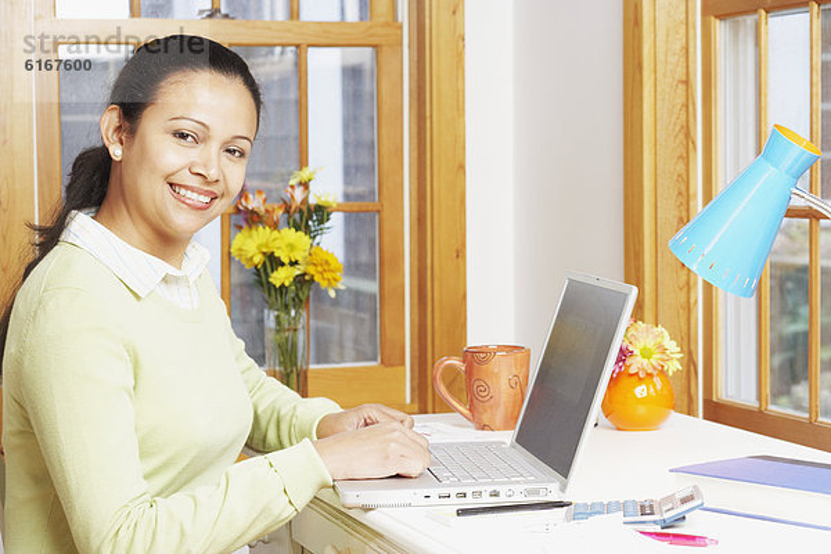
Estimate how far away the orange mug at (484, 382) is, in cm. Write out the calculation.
Opposite edges: (433, 385), (528, 385)
True size ~ 16.1 cm
Size in the image = 528 - 433 = 95 px
Focal length ~ 1080 px
Distance = focal length * true size / size in the image = 1080 * 16.1 / 95 = 183.0 cm
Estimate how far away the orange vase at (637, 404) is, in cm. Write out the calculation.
Opposite edges: (601, 402), (674, 402)
True size ~ 12.2 cm
Size in the image = 674 - 601 = 73 px
Distance = focal length * true size / size in the image = 1080 * 12.2 / 73 = 180.5 cm
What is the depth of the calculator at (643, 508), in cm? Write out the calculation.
Opposite edges: (566, 517), (703, 497)
True size ~ 16.6 cm
Size in the image = sqrt((703 - 566)**2 + (517 - 497)**2) = 138 px
Distance = focal length * true size / size in the image = 1080 * 16.6 / 138 = 129.9 cm
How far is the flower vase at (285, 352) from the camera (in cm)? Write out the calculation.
Opposite edges: (301, 310), (303, 395)
True size ~ 20.1 cm
Size in the image = sqrt((303 - 301)**2 + (395 - 310)**2) = 85 px
Distance = focal length * true size / size in the image = 1080 * 20.1 / 85 = 255.4 cm
